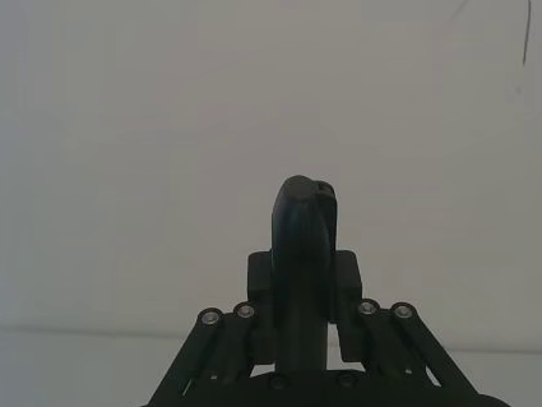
Query: how far is it the surface at column 529, row 128 to the surface at column 1, row 24
Result: The distance is about 600 mm.
Query: Say how far the surface at column 402, row 359 is from the surface at column 388, row 140.
Result: Roughly 405 mm.
Query: Please tell me whether the surface at column 70, row 324 or the surface at column 388, row 140 is farther from the camera.
Result: The surface at column 70, row 324 sits farther back.
Query: does the camera sit more than 930 mm from the surface at column 1, row 24
Result: no
